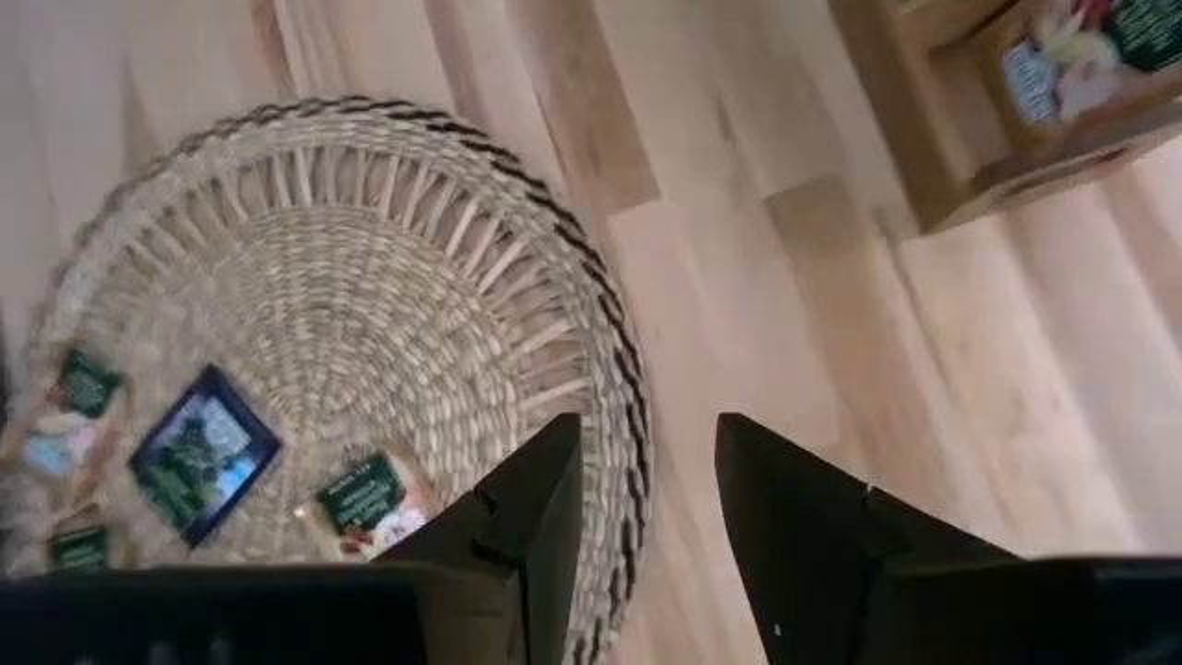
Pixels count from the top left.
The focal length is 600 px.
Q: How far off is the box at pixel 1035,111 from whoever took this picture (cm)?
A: 24cm.
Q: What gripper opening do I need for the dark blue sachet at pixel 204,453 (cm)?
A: 8cm.
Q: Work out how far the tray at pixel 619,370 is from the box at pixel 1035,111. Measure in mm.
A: 203mm.
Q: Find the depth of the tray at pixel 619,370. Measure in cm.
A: 28cm.
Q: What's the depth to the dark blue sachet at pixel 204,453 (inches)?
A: 12in.
